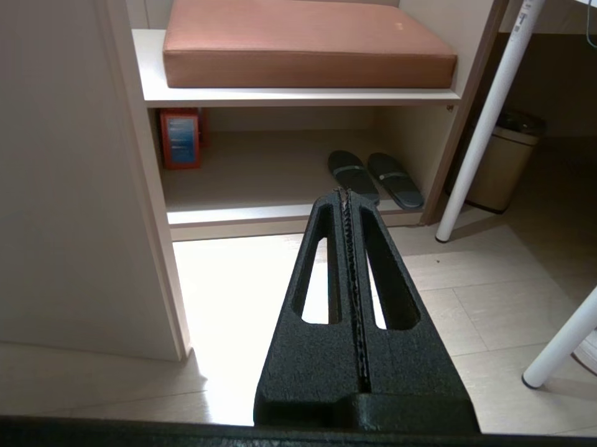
Is the spot at [28, 20] more distant from the camera than 90 centimetres? Reply YES or NO. NO
How far is the spot at [387, 30] from the spot at [472, 224] in centimetres? 64.8
dist the spot at [60, 110] to the spot at [28, 20] in centimetres? 10.3
Which is nearer to the camera, would you say: the spot at [60, 110] or the spot at [387, 30]? spot at [60, 110]
So how far away from us is the spot at [471, 150] in this picture in centimetres? 103.5
Tell me which of the spot at [472, 224] and the spot at [107, 399] is more distant from the lens. spot at [472, 224]
Tell me how far into the scene the spot at [448, 36] sits, measured from the camera. Measure in centimetres. 103.4
